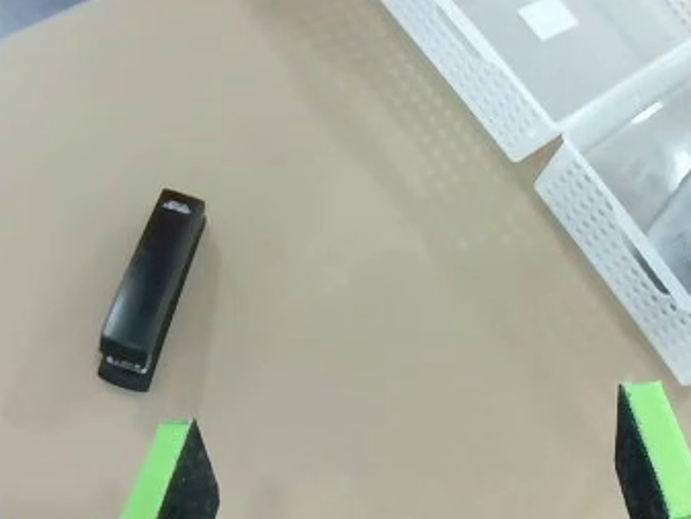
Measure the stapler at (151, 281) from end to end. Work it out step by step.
True size ≈ 12.0 cm
Edge pixels: (116, 384), (182, 194)
Size in the image = √((182 − 116)² + (384 − 194)²) = 201 px
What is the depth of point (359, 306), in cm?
48.3
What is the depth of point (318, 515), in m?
0.421
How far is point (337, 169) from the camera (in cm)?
52.0
